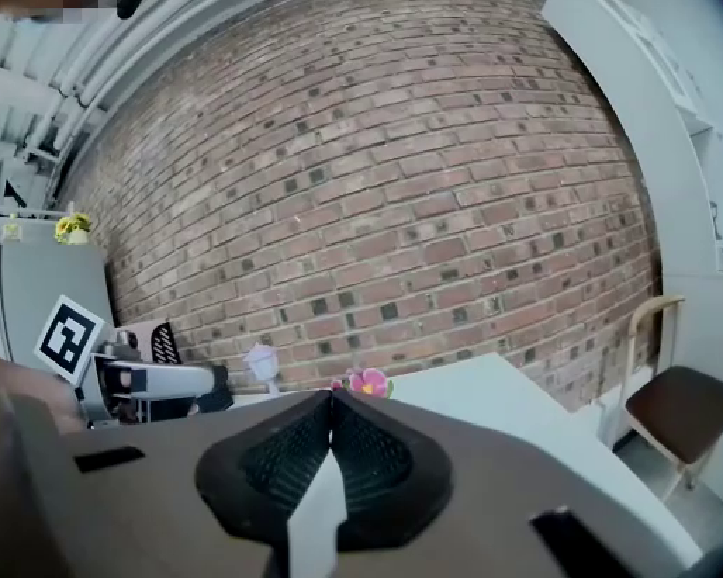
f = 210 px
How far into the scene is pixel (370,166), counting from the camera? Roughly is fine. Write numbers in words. five hundred thirty-five millimetres
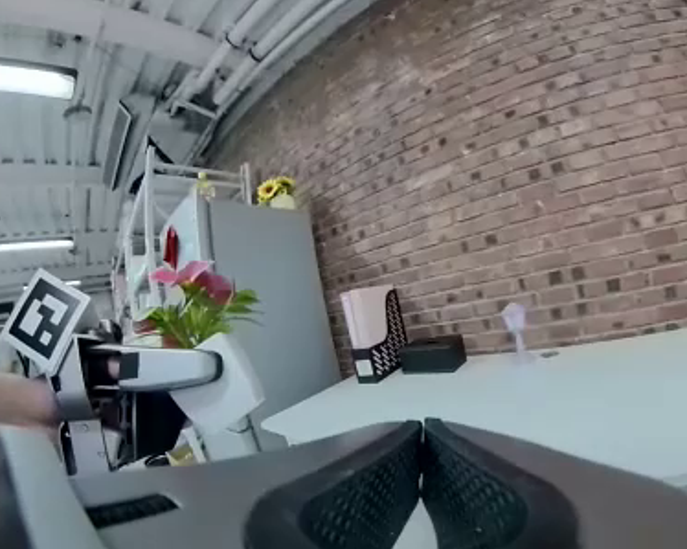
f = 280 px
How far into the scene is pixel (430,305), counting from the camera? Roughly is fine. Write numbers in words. one thousand forty-six millimetres
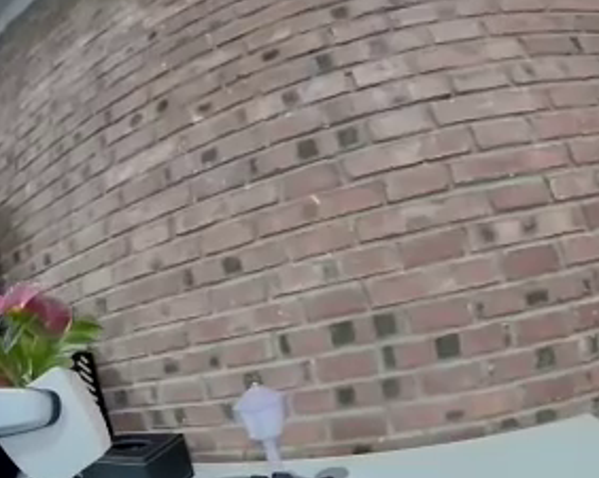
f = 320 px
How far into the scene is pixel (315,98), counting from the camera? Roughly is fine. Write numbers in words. six hundred fifty-two millimetres
